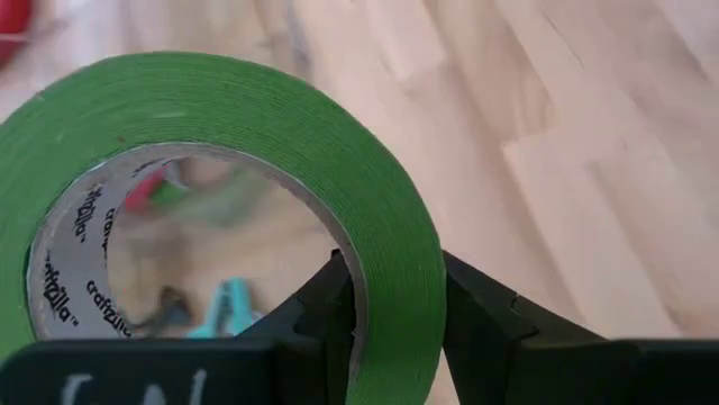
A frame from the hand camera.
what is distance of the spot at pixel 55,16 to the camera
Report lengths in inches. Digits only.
15.7
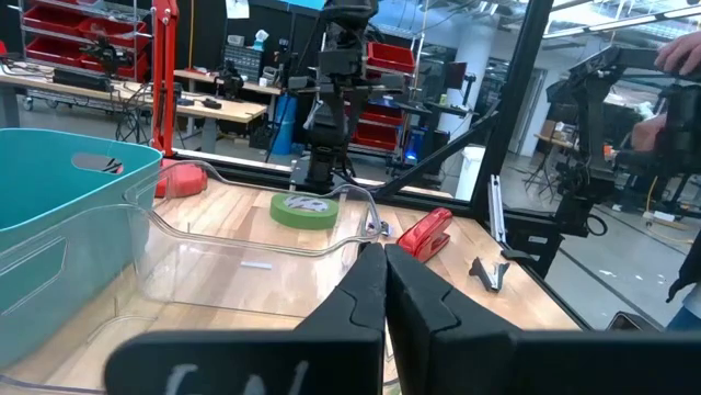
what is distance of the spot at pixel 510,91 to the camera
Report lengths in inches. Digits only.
28.1
